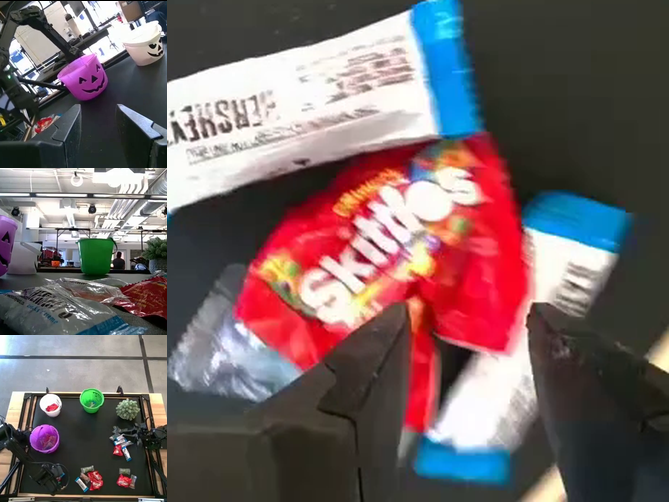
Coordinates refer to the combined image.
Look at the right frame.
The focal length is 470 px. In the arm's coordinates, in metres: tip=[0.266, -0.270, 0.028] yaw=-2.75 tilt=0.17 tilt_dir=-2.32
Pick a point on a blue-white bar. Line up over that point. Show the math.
Blue-white bar: at (558, 265)
Where the gripper would land: (461, 301)
Offset right in the image: about 0.030 m
Offset up in the image: about 0.006 m
Image right, in the arm's axes = (cos(yaw), sin(yaw)) = (cos(-2.75), sin(-2.75)) = (-0.924, -0.382)
Image up, in the arm's axes = (-sin(yaw), cos(yaw)) = (0.382, -0.924)
Move = offset right * image right + offset up * image up = 0.030 * (-0.924, -0.382) + 0.006 * (0.382, -0.924) = (-0.025, -0.017) m
New position = tip + move = (0.266, -0.270) + (-0.025, -0.017) = (0.241, -0.287) m
Distance to move = sqrt((-0.025)^2 + (-0.017)^2) = 0.030 m
Lined up to begin with (within 0.02 m)? 0.030 >= 0.02, so no
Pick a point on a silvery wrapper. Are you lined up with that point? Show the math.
Silvery wrapper: at (215, 352)
Where the gripper would land: (461, 301)
Offset right in the image: about -0.068 m
Offset up in the image: about -0.017 m
Image right, in the arm's axes = (cos(yaw), sin(yaw)) = (cos(-2.75), sin(-2.75)) = (-0.924, -0.382)
Image up, in the arm's axes = (-sin(yaw), cos(yaw)) = (0.382, -0.924)
Move = offset right * image right + offset up * image up = -0.068 * (-0.924, -0.382) + (-0.017) * (0.382, -0.924) = (0.056, 0.042) m
New position = tip + move = (0.266, -0.270) + (0.056, 0.042) = (0.322, -0.228) m
Distance to move = sqrt(0.056^2 + 0.042^2) = 0.070 m
Lined up (within 0.02 m)? 0.070 >= 0.02, so no
